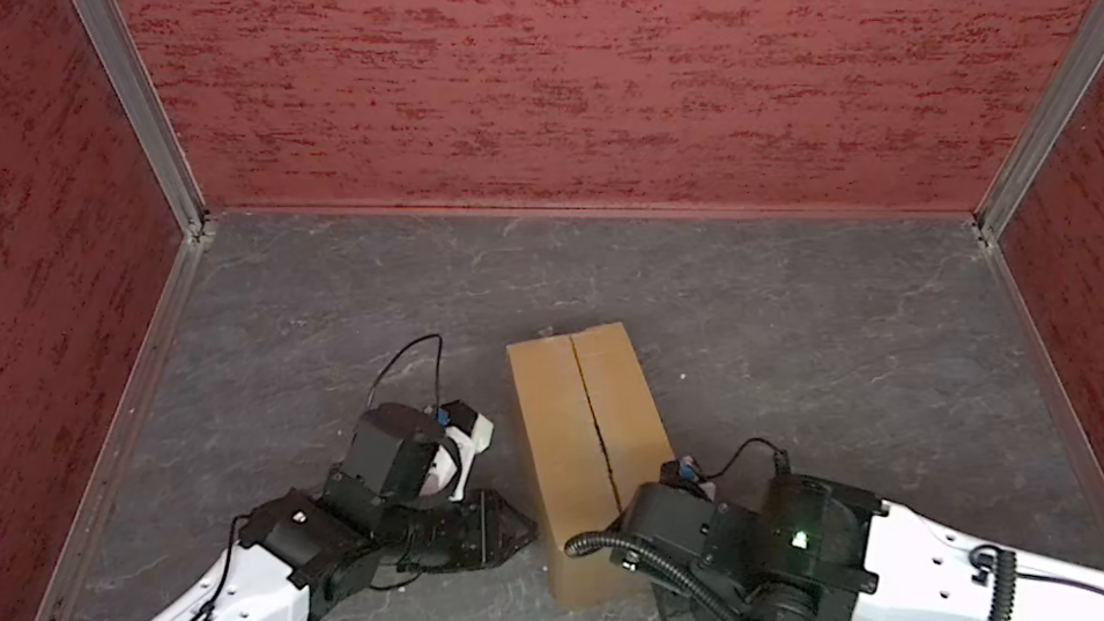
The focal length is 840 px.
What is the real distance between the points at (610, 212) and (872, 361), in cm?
43.0
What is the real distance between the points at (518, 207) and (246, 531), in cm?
77.1
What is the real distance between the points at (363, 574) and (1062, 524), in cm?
79.1
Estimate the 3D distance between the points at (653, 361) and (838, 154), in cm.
41.2
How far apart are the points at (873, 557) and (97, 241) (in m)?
0.950
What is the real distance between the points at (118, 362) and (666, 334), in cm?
71.4
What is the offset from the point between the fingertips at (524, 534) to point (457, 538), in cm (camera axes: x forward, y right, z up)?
-9.2, -5.3, 2.4
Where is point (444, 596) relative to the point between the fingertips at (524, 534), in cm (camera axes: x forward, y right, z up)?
8.9, -8.8, -9.0
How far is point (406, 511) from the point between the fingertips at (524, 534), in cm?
16.1
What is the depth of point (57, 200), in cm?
94.3
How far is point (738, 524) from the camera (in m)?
0.544
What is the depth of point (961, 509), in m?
0.948
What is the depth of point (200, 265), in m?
1.205
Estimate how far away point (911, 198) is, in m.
1.254
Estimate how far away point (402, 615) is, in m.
0.870
